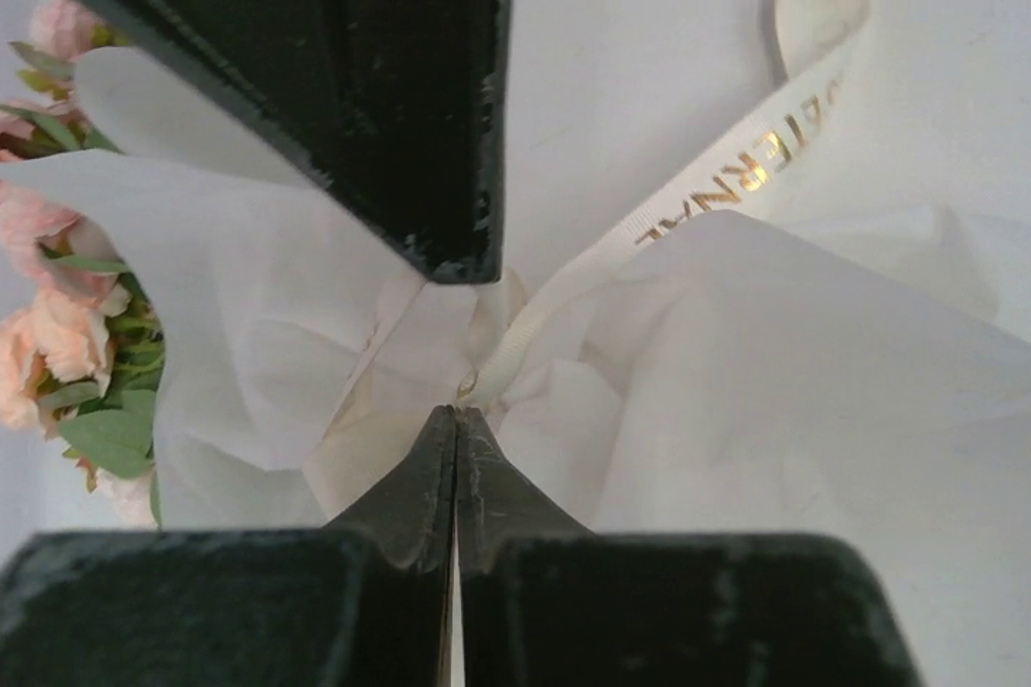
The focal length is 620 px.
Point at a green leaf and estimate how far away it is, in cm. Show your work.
Position in the image: (79, 392)
Edges: (39, 406), (98, 386)
Size in pixels = √((98 − 39)² + (406 − 386)²) = 62 px
True size ≈ 3.1 cm
Distance = focal length × true size / size in pixels = 620 × 3.1 / 62 = 31.0 cm
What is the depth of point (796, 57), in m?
0.19
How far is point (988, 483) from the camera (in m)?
0.16
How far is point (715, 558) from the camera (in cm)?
3.2
